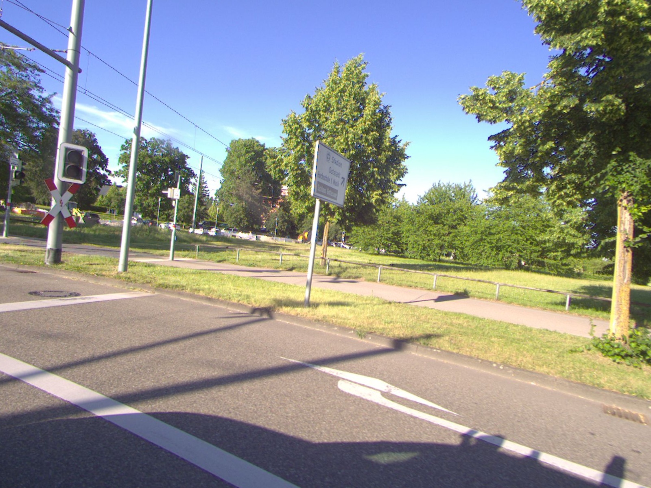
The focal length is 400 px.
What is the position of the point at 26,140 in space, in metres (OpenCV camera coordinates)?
(-24.20, -8.04, 34.16)

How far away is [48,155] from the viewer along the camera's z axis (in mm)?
34802

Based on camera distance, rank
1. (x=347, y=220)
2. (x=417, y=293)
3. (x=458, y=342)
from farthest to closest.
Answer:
(x=347, y=220) → (x=417, y=293) → (x=458, y=342)

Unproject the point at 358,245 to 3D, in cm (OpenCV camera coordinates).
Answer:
(428, 26, 5171)

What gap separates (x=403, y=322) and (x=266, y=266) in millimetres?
10805

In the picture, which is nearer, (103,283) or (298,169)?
(103,283)

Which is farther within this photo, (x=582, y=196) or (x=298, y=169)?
(x=298, y=169)

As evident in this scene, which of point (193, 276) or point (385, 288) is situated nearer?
point (193, 276)

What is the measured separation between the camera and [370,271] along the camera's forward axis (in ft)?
66.7

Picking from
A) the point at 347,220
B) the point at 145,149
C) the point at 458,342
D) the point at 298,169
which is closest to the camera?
the point at 458,342

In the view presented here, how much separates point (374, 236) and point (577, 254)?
38.1 m

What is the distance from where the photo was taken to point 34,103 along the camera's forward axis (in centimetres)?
3369

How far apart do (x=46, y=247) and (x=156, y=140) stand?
65.2m

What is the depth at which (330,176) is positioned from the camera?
8.98 m

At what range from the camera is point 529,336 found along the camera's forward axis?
8529mm

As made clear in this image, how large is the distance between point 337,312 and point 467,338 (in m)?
2.69

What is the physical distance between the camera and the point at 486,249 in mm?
37564

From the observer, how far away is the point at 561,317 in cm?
1177

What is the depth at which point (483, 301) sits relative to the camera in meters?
13.9

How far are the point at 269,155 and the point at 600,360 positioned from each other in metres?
16.5

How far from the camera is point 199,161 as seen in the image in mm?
50406

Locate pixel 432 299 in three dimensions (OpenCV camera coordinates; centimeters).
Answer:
(353, 174, 1301)

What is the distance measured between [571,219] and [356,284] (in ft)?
25.1
